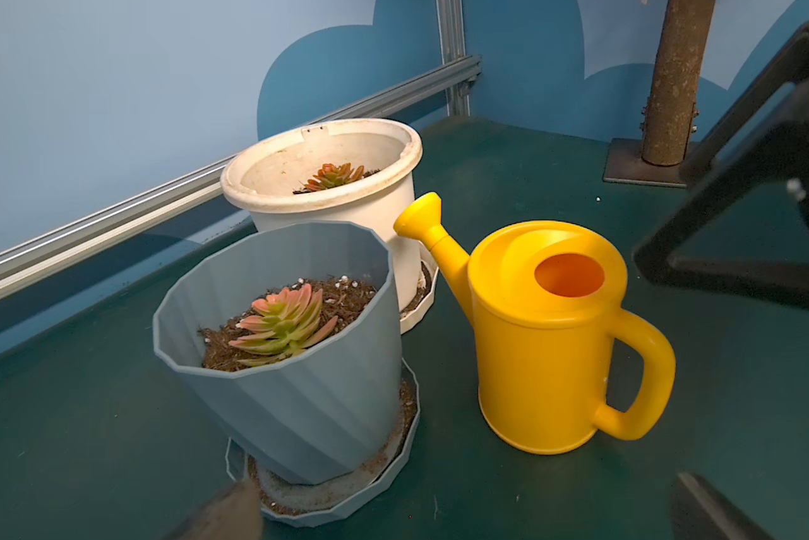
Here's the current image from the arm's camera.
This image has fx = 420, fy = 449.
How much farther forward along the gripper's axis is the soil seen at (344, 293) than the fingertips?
approximately 7.3 inches

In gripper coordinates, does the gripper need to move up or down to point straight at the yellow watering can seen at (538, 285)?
down

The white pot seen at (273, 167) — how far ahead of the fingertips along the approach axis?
approximately 12.5 inches

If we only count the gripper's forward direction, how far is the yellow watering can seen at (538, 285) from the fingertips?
approximately 5.6 inches

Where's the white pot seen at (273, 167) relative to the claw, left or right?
left

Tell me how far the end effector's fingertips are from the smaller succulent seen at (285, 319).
approximately 7.6 inches

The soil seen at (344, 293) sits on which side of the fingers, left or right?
left

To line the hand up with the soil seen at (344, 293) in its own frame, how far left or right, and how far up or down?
left 3.3 inches, then down 3.0 inches

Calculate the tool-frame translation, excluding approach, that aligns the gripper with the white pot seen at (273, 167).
left 7.0 inches, then down 1.3 inches

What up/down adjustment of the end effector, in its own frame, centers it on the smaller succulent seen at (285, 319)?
down 2.6 inches

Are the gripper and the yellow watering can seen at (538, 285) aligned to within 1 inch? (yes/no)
no

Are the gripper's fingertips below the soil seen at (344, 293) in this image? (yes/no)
yes

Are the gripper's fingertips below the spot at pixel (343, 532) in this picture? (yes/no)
no

